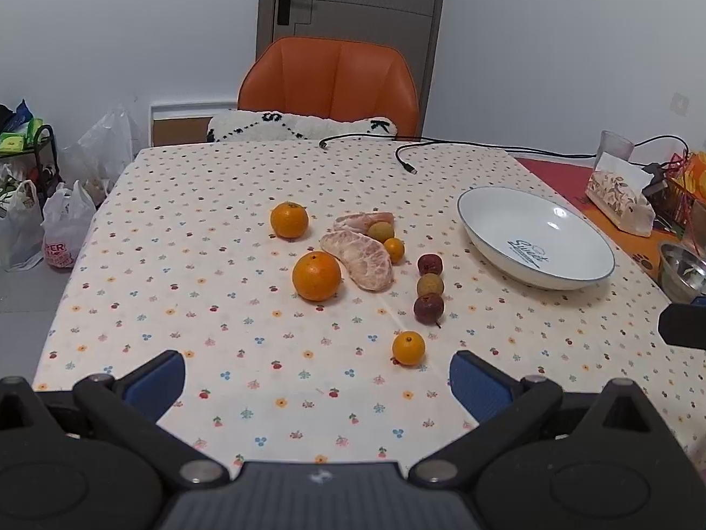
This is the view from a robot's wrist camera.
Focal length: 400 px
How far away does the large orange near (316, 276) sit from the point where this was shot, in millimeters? 327
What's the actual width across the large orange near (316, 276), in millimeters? 40
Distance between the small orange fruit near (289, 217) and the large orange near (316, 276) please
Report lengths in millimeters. 99
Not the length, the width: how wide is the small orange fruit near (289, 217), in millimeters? 39
